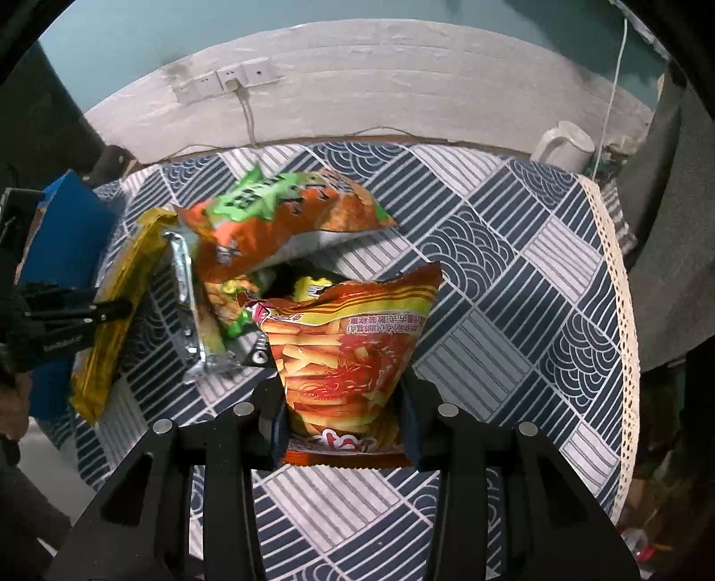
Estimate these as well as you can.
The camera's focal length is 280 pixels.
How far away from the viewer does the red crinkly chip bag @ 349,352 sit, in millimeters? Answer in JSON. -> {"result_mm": 85}
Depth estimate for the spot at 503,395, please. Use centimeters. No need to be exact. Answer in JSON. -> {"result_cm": 18}
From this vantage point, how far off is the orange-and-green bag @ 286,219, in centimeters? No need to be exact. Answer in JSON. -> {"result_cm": 17}
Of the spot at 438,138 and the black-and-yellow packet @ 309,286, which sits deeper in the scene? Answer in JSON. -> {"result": "spot at 438,138"}
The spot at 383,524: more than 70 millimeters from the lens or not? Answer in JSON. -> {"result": true}
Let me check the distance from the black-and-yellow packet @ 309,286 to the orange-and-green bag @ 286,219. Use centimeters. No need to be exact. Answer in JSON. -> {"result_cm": 5}
